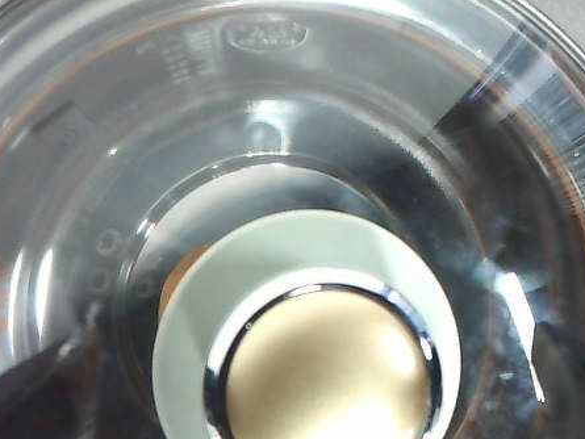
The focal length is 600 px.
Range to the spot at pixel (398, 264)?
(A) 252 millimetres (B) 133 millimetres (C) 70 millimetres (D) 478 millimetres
(B) 133 millimetres
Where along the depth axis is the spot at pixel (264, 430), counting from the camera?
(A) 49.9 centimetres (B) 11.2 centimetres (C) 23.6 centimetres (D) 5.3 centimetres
(B) 11.2 centimetres
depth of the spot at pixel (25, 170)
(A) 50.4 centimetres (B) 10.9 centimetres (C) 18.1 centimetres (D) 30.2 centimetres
(C) 18.1 centimetres
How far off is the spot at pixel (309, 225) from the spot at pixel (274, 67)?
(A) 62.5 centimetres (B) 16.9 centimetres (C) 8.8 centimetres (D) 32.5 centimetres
(C) 8.8 centimetres
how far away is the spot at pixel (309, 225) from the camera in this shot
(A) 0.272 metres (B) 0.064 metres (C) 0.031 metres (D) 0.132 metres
(D) 0.132 metres
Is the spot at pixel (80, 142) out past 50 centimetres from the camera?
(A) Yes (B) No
(B) No
